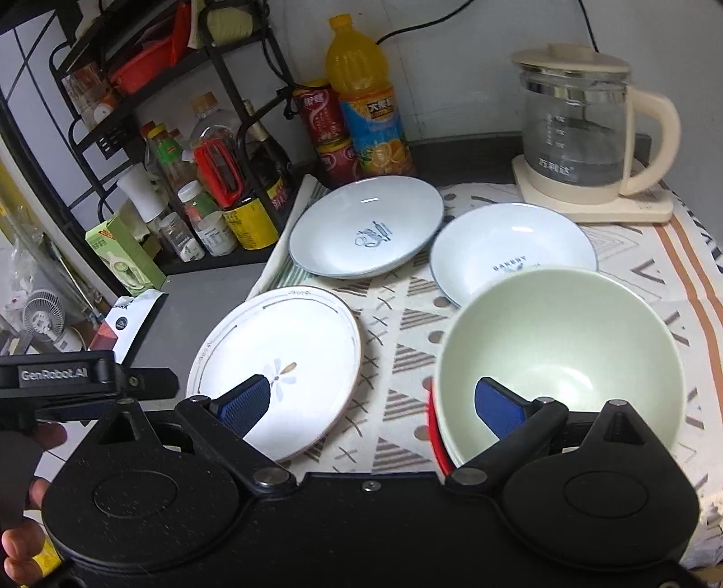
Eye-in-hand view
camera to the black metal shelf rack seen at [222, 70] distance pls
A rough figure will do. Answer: around 12 inches
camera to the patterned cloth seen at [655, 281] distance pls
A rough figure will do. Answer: around 11 inches
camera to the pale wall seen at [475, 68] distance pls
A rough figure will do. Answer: around 16 inches
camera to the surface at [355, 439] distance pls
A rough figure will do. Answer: around 11 inches
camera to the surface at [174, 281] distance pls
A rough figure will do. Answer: around 22 inches
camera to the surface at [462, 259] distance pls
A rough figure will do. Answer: around 14 inches
